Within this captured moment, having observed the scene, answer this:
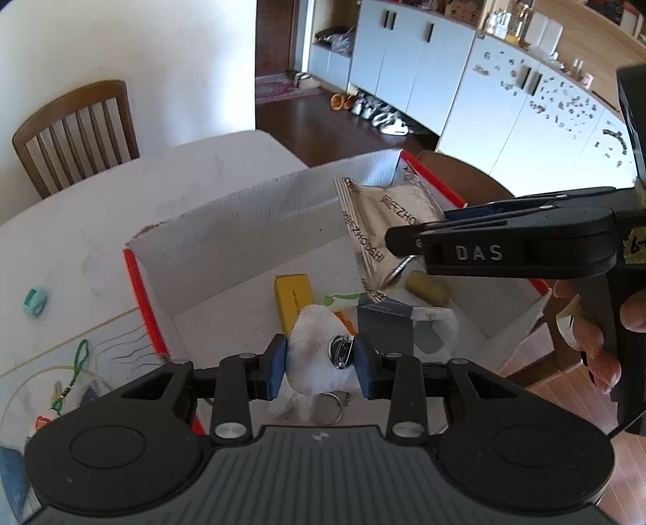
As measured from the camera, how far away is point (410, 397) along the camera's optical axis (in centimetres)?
7.2

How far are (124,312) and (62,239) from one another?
184 mm

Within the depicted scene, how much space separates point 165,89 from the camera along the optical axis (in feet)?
2.860

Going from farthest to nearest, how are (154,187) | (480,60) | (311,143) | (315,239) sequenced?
(311,143), (480,60), (154,187), (315,239)

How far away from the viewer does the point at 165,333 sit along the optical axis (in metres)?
0.176

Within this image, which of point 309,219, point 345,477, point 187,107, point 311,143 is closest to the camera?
point 345,477

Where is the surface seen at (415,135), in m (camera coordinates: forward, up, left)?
(2.050, 1.010, -0.717)

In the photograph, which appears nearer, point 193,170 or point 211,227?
point 211,227

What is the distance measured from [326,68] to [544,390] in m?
2.855

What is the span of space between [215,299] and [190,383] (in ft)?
0.693

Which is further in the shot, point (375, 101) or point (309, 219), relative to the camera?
point (375, 101)

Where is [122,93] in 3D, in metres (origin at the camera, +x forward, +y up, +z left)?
(0.694, 0.564, 0.637)

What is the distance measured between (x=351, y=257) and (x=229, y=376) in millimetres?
264

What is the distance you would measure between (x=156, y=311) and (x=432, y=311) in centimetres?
19.8

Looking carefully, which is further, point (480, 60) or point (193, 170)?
point (480, 60)

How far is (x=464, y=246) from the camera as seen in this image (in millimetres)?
112

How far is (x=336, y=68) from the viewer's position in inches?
87.77

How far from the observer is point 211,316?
0.910ft

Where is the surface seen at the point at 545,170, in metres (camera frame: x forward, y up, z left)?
(1.250, 0.537, -1.228)

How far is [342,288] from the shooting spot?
1.027 feet

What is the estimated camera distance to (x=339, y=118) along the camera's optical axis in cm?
212.5

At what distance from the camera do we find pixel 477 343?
11.28 inches

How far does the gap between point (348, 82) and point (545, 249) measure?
2641mm
